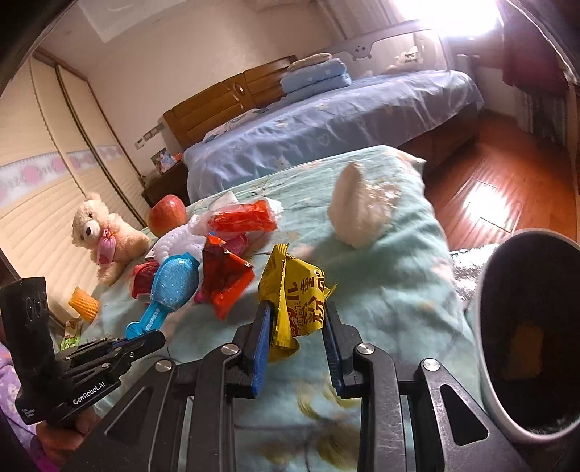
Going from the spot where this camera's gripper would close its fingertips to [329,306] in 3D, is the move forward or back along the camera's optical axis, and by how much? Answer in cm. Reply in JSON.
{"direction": "back", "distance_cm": 2.0}

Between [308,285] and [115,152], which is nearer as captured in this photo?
[308,285]

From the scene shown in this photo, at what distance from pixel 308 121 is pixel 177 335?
2.017 ft

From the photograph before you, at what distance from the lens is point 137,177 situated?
1.92 m

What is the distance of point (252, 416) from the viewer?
0.386 feet

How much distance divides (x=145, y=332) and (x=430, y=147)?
114.1 cm

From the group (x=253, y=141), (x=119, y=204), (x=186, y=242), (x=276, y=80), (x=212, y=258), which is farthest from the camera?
(x=276, y=80)

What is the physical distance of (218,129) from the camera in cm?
190.7

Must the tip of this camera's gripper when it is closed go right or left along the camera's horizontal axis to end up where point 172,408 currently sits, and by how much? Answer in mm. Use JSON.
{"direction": "left", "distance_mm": 41}

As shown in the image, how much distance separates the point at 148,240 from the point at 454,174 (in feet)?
4.36

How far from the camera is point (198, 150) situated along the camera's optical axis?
5.028 feet

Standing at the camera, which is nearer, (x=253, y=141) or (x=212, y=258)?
(x=212, y=258)

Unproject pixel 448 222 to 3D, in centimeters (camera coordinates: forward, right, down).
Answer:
(74.3, 61.9, -10.8)

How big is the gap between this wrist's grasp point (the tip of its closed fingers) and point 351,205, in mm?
92

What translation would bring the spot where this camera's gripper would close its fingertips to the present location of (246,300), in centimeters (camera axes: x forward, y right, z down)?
(7.0, -4.6, 1.1)

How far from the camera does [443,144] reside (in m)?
0.86

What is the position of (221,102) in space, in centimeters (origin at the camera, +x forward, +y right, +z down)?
(199.5, -81.0, -162.1)

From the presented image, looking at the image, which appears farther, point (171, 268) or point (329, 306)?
point (171, 268)

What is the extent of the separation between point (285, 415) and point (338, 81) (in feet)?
6.08

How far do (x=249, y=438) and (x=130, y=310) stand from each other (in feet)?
0.99

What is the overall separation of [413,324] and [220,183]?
20.33 inches

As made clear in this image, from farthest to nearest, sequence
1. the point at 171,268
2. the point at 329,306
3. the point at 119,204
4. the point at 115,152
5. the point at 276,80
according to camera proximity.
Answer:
the point at 276,80
the point at 115,152
the point at 119,204
the point at 171,268
the point at 329,306

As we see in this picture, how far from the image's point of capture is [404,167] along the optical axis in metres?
0.27

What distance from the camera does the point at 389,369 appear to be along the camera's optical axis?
0.06m

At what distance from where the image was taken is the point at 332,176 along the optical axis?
0.31 metres

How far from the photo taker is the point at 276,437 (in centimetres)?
10.1

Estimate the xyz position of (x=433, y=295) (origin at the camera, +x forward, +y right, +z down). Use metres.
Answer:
(0.127, 0.093, 0.031)
